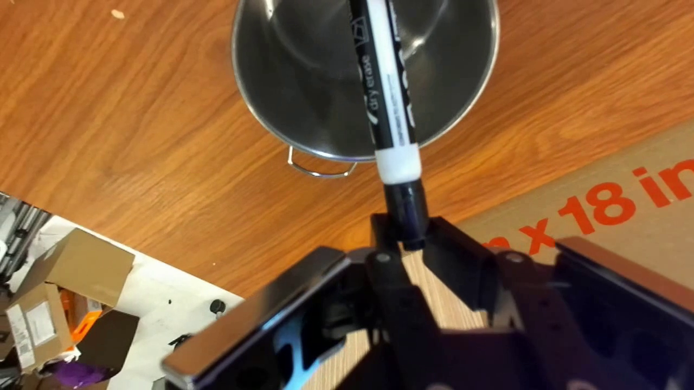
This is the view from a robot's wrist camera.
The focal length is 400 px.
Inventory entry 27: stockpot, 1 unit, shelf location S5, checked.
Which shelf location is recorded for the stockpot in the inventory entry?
Shelf location S5
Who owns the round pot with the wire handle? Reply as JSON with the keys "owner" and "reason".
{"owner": null, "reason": "The photo can't tell who owns the pot."}
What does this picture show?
A black gripper holds a dry-erase marker over a metal pot on a wood-grain table, with a printed piece of cardboard to the right and an open box on the floor below.
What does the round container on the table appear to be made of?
Shiny metal
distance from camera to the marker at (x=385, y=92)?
14.3 cm.
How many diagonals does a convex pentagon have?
A convex pentagon has five diagonals.
